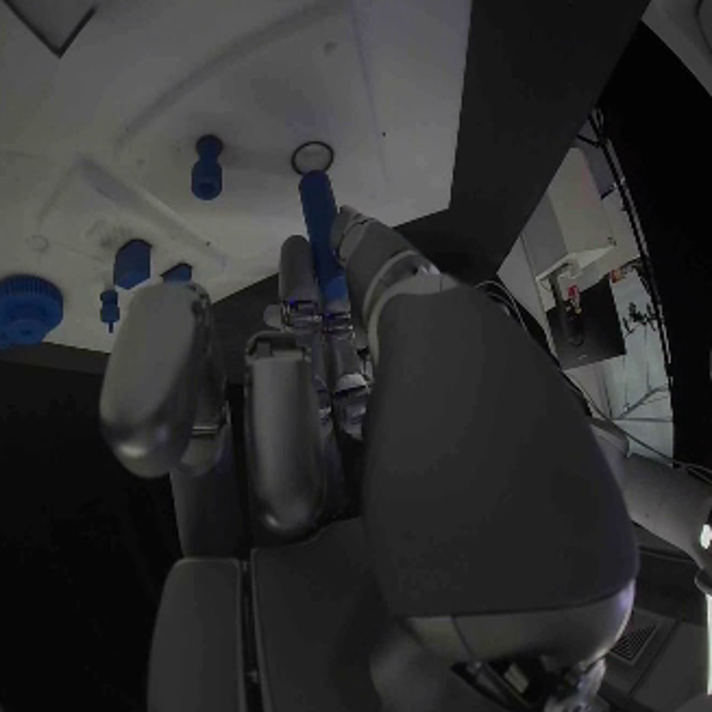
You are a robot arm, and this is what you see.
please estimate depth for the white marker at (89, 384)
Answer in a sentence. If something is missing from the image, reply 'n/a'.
n/a
Depth-wise, how much farther is the point at (447, 170) than the point at (338, 140)? Answer in a sentence.
The gap is 4.4 centimeters.
how far away is the long blue peg from the camera in this shot
Answer in a sentence. If something is missing from the image, reply 'n/a'.
I'd estimate 14.5 centimeters.
